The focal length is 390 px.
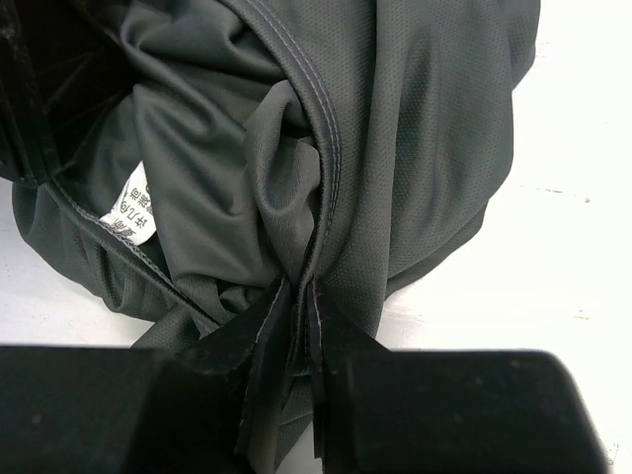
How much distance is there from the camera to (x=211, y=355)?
7.6 cm

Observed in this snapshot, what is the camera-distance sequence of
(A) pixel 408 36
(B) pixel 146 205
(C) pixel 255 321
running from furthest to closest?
(B) pixel 146 205
(A) pixel 408 36
(C) pixel 255 321

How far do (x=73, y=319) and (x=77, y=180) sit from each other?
72 mm

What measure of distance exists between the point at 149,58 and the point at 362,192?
101 millimetres

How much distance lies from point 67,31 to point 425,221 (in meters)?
0.141

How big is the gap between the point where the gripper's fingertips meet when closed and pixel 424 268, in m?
0.052

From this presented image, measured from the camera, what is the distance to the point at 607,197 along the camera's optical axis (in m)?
0.163

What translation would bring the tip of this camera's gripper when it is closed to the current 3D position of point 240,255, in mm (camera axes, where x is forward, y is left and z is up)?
(-8, 21, 12)

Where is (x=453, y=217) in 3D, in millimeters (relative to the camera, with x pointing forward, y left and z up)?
(147, -52, 10)

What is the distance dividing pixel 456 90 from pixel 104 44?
0.135 meters

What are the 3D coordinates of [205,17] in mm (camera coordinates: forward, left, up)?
(141, 41, 83)

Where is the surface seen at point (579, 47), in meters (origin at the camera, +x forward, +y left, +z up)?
(0.171, -0.118, 0.087)

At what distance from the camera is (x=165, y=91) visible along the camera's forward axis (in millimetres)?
155

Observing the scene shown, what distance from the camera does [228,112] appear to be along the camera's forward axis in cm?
15.0

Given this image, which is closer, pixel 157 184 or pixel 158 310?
pixel 157 184

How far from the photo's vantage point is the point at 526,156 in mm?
169

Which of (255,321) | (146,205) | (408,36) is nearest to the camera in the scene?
(255,321)

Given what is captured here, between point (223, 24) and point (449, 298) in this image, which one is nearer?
point (223, 24)

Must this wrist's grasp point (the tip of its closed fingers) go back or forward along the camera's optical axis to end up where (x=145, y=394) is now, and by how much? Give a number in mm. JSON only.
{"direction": "back", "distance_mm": 110}

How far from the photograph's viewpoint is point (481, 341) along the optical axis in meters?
0.163

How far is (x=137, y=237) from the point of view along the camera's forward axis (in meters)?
0.155

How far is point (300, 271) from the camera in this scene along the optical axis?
135 millimetres

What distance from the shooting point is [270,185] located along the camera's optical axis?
134mm

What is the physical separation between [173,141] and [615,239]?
0.608ft

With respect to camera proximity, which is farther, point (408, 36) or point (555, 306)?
point (555, 306)

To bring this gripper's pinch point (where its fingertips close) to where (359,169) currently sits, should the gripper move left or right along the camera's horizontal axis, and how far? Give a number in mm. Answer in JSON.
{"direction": "right", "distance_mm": 22}

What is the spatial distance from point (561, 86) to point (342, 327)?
15.6cm
